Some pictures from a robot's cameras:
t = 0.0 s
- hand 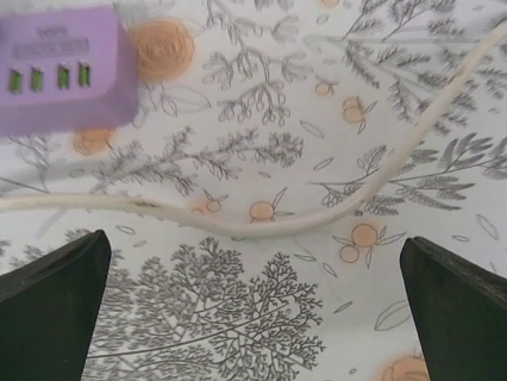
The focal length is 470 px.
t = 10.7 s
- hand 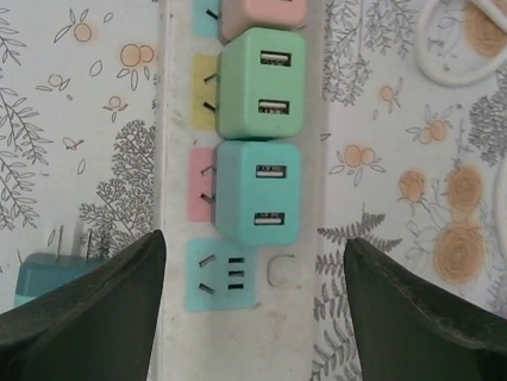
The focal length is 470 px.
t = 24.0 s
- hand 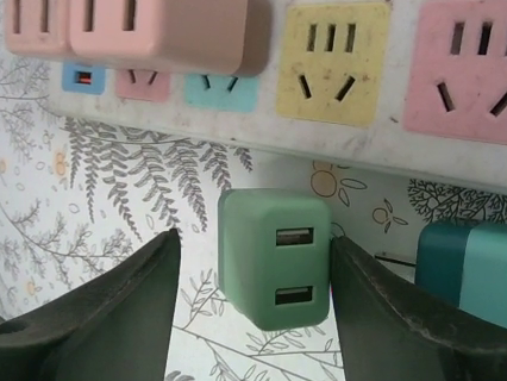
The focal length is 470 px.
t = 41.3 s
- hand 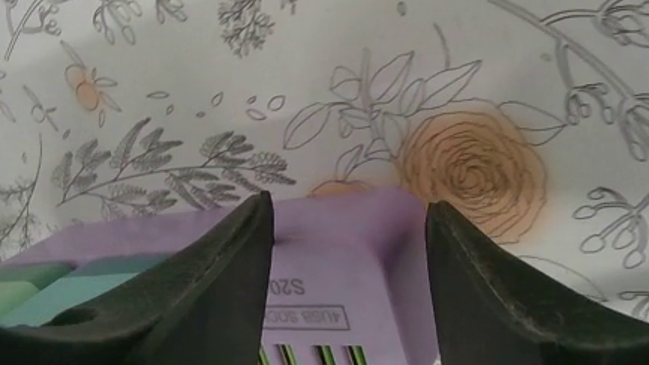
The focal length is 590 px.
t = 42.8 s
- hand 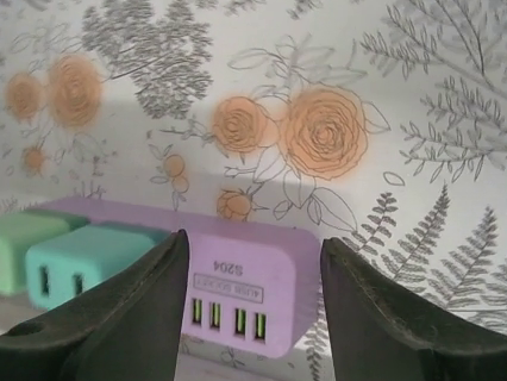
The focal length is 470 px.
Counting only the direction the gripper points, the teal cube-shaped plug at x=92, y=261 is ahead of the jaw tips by 0.8 cm.
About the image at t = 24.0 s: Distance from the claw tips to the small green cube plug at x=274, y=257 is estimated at 1.2 cm.
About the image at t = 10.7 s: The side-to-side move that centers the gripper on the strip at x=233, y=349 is 1.1 cm left.
